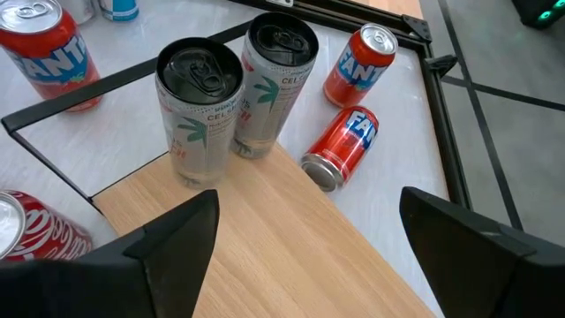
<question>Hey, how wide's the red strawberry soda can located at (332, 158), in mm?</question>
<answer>approx. 60 mm</answer>
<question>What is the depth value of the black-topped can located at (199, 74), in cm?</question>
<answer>approx. 18.4 cm</answer>
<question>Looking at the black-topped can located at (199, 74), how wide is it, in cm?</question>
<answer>approx. 5.1 cm</answer>
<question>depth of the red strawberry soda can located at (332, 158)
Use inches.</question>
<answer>approx. 13.5 in</answer>
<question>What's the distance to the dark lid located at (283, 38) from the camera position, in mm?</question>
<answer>approx. 218 mm</answer>
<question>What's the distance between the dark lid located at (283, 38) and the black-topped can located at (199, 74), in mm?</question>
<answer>approx. 74 mm</answer>
